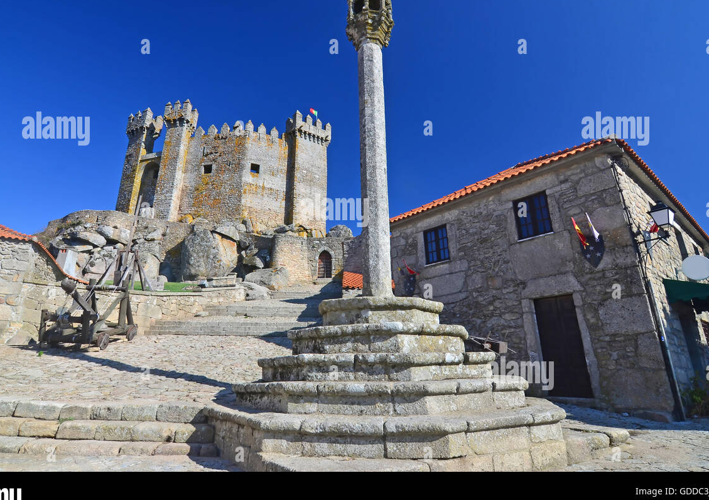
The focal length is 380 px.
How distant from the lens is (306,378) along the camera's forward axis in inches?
156

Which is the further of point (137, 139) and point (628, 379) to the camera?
point (137, 139)

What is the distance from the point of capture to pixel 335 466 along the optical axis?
2652mm

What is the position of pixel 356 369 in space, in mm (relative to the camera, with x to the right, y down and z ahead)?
(9, 1198, 3834)

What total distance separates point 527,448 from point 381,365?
1.37 m

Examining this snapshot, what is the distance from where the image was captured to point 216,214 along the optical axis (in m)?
31.6

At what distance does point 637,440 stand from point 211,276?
22302mm

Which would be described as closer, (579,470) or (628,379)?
(579,470)

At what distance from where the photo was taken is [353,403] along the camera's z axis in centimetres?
347

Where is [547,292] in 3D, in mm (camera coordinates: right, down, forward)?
(4046, 877, 8233)

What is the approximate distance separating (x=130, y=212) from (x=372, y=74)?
32723 mm

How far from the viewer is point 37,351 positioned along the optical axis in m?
8.47

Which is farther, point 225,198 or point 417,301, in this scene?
point 225,198

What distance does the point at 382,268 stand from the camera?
16.4 feet

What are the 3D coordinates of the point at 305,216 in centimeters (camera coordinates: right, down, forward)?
(-450, -303, 3398)

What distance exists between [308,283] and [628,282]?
766 inches

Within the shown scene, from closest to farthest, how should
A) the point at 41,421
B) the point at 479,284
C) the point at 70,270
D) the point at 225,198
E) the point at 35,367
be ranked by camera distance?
the point at 41,421 < the point at 35,367 < the point at 479,284 < the point at 70,270 < the point at 225,198

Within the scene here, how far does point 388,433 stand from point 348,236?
81.4 feet

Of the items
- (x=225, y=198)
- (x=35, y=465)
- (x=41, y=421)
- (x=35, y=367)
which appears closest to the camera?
(x=35, y=465)

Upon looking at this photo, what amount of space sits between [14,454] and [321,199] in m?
32.5

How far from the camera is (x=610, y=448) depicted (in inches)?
155

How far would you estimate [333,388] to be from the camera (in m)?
3.51
